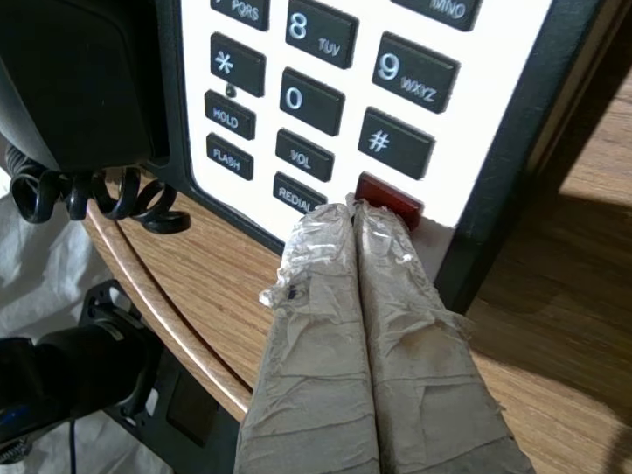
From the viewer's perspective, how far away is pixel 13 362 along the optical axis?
1.438ft

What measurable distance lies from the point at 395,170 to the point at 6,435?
42.9 cm

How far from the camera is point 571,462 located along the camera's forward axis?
0.167m

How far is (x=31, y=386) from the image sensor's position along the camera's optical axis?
1.438ft

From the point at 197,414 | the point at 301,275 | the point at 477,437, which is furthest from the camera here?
the point at 197,414

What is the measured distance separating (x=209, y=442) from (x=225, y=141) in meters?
0.427

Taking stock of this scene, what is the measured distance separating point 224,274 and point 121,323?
14.85 inches

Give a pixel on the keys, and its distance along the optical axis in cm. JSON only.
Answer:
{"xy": [313, 102], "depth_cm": 11.7}

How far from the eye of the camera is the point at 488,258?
0.120 meters

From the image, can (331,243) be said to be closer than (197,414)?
Yes

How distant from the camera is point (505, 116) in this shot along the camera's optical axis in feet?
0.322

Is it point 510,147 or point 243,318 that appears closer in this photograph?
point 510,147

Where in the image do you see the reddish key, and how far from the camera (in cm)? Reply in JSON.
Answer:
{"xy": [388, 196], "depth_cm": 12.0}

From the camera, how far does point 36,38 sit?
12.1 centimetres

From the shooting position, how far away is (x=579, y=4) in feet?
0.275

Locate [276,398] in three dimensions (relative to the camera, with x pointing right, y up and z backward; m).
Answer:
(-0.006, -0.023, -0.079)

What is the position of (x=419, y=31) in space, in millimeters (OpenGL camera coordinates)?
(17, 35, -97)

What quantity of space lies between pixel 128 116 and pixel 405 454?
109 millimetres

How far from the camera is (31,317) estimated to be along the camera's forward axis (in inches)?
26.48
